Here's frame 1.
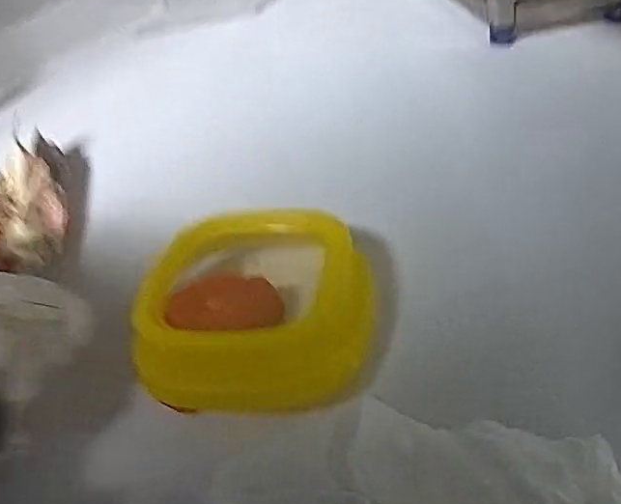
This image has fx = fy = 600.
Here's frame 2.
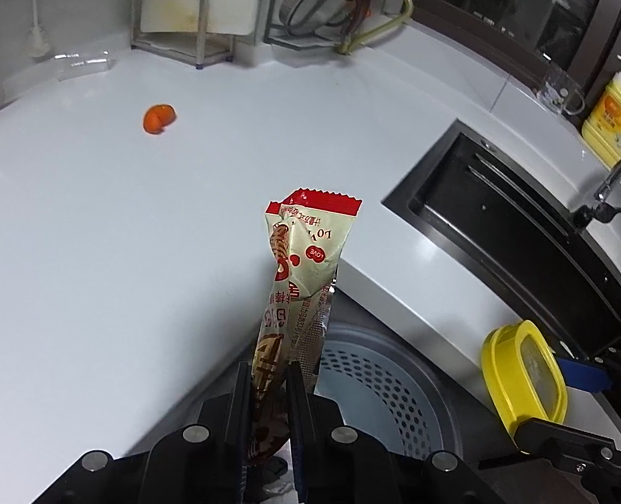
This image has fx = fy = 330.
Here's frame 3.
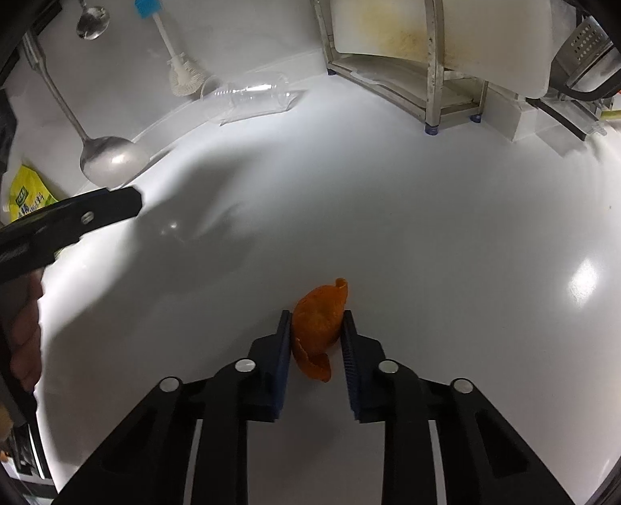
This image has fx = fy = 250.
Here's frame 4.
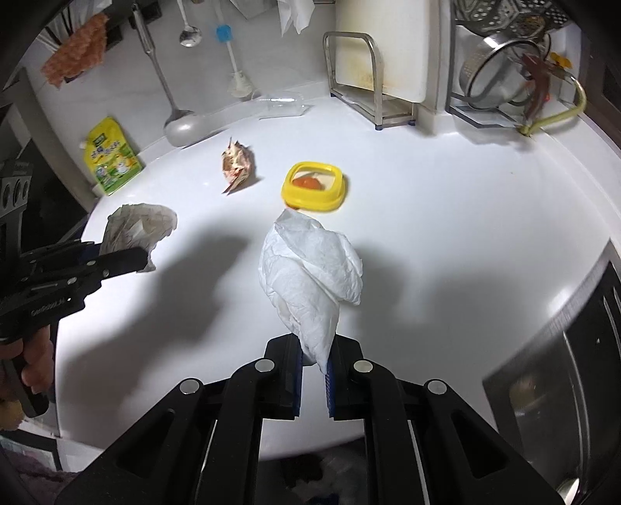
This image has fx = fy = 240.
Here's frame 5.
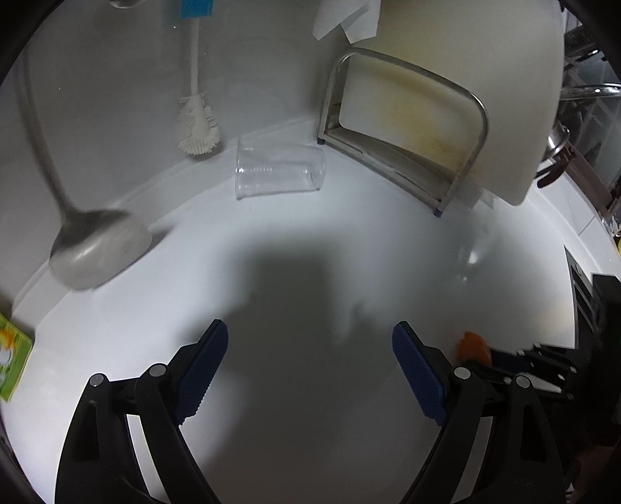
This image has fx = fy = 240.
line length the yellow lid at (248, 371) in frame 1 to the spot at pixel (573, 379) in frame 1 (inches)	3.5
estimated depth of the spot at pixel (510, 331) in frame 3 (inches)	3.9
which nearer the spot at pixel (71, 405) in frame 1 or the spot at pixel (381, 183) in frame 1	spot at pixel (71, 405) in frame 1
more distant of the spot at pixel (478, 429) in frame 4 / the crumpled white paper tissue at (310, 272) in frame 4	crumpled white paper tissue at (310, 272) in frame 4
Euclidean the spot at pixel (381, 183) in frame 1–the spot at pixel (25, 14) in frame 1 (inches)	13.5
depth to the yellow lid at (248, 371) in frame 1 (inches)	6.2
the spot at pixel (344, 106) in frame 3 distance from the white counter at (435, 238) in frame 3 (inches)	7.4
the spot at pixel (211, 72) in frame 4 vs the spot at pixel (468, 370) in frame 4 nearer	spot at pixel (468, 370) in frame 4
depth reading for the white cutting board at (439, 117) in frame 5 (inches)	8.3
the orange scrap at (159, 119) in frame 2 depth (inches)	12.4
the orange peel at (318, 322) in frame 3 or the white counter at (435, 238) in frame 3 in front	orange peel
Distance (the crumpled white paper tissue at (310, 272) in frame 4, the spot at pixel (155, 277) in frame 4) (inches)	9.4
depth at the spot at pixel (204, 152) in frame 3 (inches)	10.0
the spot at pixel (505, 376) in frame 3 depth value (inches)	3.5
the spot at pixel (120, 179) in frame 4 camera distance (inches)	16.2
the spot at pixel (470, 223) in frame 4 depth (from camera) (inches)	8.7
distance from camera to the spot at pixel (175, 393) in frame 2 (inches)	6.7
